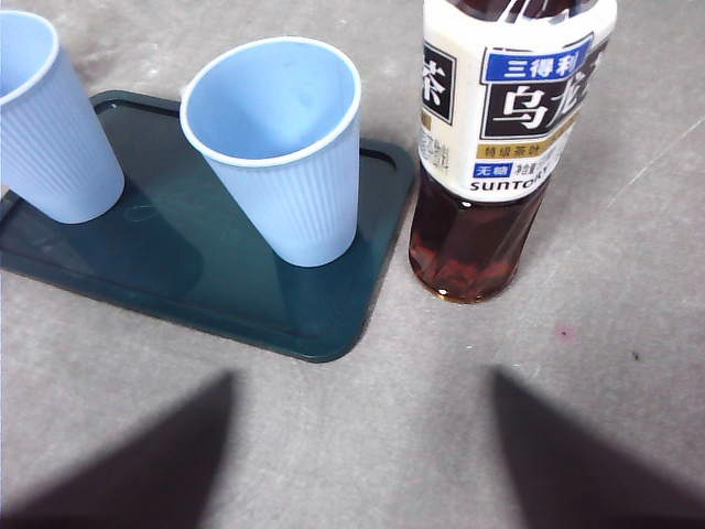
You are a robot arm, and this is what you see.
1. Measured only along the gripper's pointing direction, how far away from the fingertips is the tea bottle at pixel (502, 155)? A rough figure will do.
Something like 82 mm.
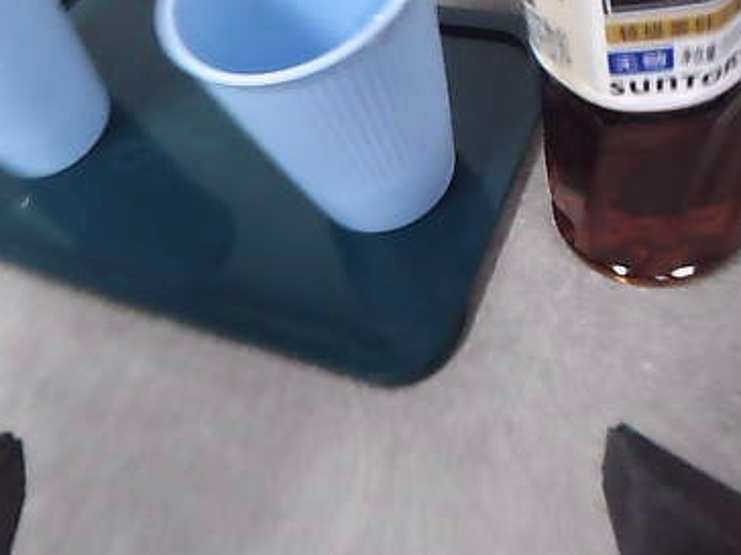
2. Measured only along the gripper's pointing direction, how far away from the fingertips is the tray at pixel (257, 273)? A rough figure will do.
Something like 221 mm.
